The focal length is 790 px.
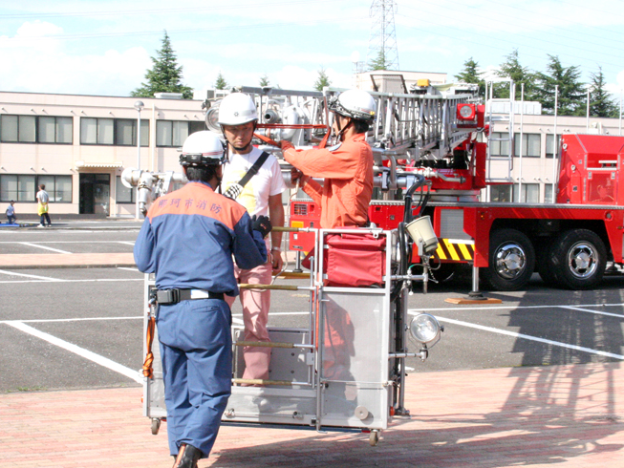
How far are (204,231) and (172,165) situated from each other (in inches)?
1805

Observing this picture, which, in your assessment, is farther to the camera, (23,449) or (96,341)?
(96,341)

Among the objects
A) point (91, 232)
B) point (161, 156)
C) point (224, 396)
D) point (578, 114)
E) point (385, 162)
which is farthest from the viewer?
point (578, 114)

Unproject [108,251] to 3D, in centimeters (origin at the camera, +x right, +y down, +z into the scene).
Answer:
(-543, 47, 2120)

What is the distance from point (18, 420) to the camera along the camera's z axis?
19.0ft

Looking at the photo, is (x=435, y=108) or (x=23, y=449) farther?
(x=435, y=108)

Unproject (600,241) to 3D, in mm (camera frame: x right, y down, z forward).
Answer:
(5471, 136, 15025)

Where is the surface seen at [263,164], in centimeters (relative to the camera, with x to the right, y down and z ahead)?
(-32, -45, 519)

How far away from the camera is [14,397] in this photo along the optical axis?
21.3 feet

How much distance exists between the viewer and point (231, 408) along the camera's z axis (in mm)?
4850

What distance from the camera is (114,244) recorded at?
23.2 metres

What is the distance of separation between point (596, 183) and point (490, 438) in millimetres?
11731

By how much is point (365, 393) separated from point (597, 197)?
12714mm

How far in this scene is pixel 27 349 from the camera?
846cm

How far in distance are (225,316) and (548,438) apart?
274 centimetres

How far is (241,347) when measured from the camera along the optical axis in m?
5.27

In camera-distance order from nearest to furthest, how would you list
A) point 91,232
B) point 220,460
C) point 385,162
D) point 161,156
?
point 220,460 < point 385,162 < point 91,232 < point 161,156

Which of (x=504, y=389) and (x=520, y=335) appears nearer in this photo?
(x=504, y=389)

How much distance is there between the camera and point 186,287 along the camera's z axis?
428 centimetres

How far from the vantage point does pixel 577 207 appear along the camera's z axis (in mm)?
14669

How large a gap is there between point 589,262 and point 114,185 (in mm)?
37052

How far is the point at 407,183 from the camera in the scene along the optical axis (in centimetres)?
975

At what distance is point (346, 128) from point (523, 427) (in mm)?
2608
